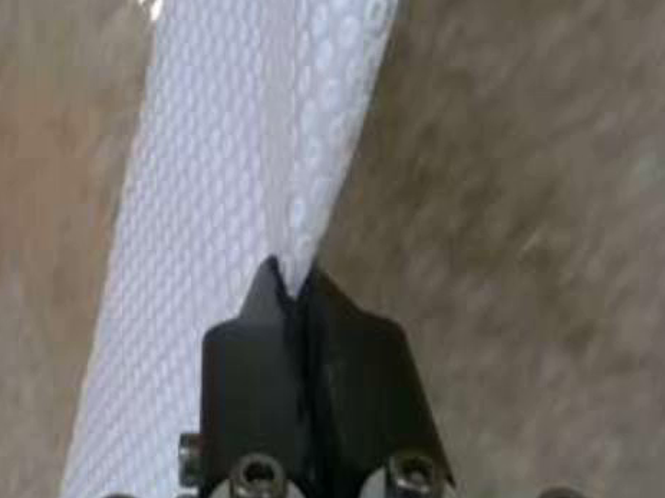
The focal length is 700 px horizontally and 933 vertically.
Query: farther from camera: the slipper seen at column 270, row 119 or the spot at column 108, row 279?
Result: spot at column 108, row 279
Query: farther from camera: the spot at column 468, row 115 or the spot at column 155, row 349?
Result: spot at column 155, row 349
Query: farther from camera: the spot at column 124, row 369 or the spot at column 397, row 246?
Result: spot at column 124, row 369
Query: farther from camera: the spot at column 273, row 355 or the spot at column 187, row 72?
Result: spot at column 187, row 72
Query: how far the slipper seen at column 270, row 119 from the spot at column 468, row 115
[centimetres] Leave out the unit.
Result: 3.7
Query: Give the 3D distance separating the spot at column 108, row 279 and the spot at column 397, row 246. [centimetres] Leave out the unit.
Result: 7.8
